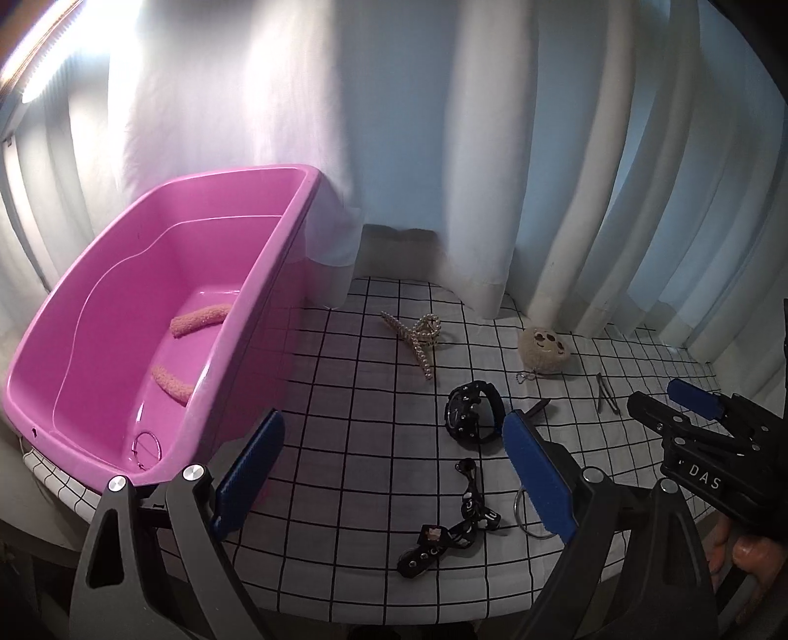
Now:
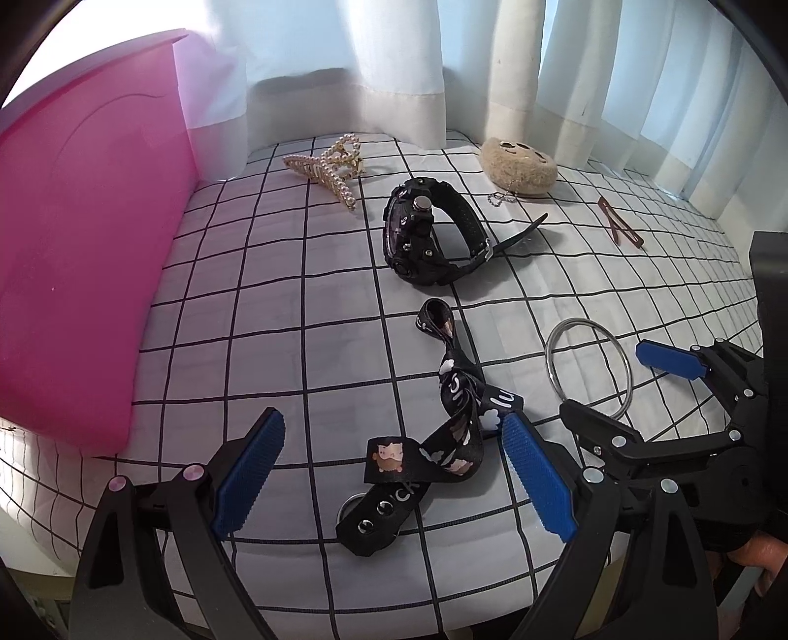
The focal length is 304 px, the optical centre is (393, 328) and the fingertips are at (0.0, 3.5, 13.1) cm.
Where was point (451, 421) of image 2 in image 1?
[464, 521]
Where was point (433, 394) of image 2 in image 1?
[457, 506]
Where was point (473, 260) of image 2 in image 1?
[494, 433]
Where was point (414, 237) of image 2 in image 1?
[466, 425]
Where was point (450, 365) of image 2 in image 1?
[469, 495]
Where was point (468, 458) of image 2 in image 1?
[467, 539]
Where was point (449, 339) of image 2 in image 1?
[471, 479]
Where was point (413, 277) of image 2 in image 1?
[459, 439]
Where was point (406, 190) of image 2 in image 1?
[466, 392]
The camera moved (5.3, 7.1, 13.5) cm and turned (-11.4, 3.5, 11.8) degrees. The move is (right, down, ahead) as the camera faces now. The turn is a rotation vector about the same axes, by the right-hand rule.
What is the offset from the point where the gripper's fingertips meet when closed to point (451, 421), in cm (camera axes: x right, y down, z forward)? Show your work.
Match in image 1: (464, 521)
Lens distortion: too large to triangulate
Estimated depth ≈ 12.9 cm
Right of the camera ≈ 2.6 cm
Down from the camera ≈ 4.1 cm
Offset = (right, down, depth) - fingertips = (2.6, 4.1, 12.9) - (0.0, 3.5, 13.1) = (2.6, 0.6, -0.2) cm
Between the fingers? maybe
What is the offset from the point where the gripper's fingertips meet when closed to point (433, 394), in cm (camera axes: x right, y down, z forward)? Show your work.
Match in image 1: (457, 506)
Lens distortion: too large to triangulate
Estimated depth ≈ 15.1 cm
Right of the camera = (x - centre x) · depth / focal length = (433 - 393) · 15.1 / 304 = 2.0 cm
Down from the camera = (y - centre y) · depth / focal length = (394 - 328) · 15.1 / 304 = 3.3 cm
Offset = (right, down, depth) - fingertips = (2.0, 3.3, 15.1) - (0.0, 3.5, 13.1) = (2.0, -0.2, 2.0) cm
Between the fingers? no
